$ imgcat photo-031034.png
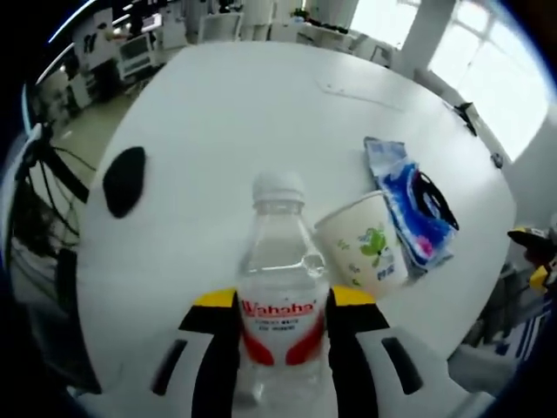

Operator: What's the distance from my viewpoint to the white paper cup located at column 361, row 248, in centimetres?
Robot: 13.5
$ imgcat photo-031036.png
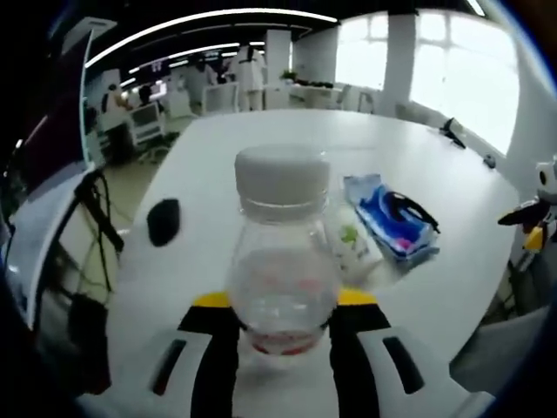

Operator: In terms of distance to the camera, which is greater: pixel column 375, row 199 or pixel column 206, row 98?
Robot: pixel column 206, row 98
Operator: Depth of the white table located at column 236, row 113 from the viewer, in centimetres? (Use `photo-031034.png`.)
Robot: 26.9
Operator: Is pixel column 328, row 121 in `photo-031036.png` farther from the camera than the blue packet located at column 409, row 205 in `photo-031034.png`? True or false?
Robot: True.
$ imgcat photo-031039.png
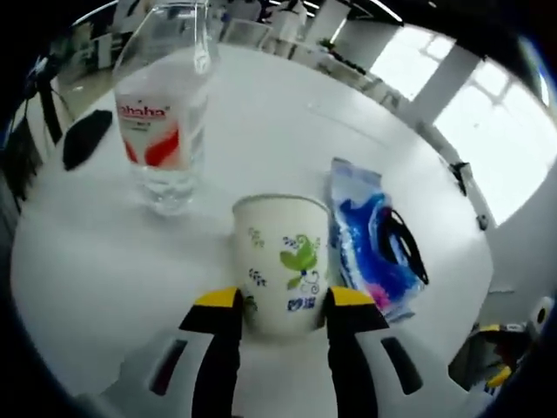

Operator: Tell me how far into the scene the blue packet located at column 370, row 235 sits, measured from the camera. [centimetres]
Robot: 17.9
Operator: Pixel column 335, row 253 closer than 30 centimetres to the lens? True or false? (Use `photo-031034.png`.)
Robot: True.
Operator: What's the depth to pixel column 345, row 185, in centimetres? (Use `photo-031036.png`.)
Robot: 34.9
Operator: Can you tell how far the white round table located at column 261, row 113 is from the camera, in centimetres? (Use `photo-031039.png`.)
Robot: 27.9
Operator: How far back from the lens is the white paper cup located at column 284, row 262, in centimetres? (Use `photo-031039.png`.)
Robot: 8.6
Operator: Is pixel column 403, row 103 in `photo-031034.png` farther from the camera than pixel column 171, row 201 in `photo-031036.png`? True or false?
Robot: True.
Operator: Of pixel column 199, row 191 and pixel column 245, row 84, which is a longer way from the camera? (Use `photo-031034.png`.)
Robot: pixel column 245, row 84
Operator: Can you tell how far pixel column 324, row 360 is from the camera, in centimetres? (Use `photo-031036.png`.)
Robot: 14.1
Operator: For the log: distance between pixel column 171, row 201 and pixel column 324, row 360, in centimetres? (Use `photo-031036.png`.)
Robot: 34.0
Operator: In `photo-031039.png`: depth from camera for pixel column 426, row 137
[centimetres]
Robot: 185.3
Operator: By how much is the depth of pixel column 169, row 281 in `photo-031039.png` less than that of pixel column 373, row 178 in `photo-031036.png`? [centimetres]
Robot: 24.7
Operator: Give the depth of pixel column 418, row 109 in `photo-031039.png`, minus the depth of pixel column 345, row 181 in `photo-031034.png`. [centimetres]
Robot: 193.4
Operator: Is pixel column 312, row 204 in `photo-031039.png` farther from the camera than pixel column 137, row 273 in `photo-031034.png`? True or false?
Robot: False.
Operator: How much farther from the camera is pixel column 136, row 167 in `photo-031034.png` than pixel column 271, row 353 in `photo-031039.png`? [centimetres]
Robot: 6.5
